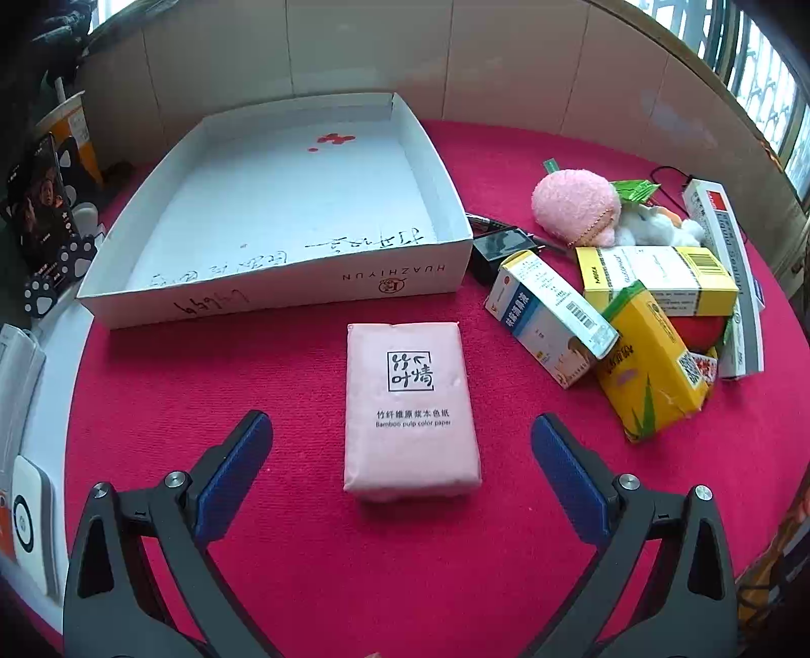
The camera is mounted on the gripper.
- If the camera were level and pointing due north, would the yellow box at (658, 276) be toward the east or west?
= east
- Sorting the pink tissue pack at (411, 405) and the pink plush toy by pixel x in descending order, which comes first, the pink tissue pack at (411, 405) or the pink plush toy?
= the pink plush toy
- The yellow tissue pack at (653, 370) lands on which side, right or left, if the image is flipped side-to-side?
= left
- Which way should the camera turn, left or right, for the pink plush toy to leave the frame before whatever is at the centre of the current view does?
= left
- Should the camera swing left or right to carry the yellow box at (658, 276) away from the centre of the view?
= left
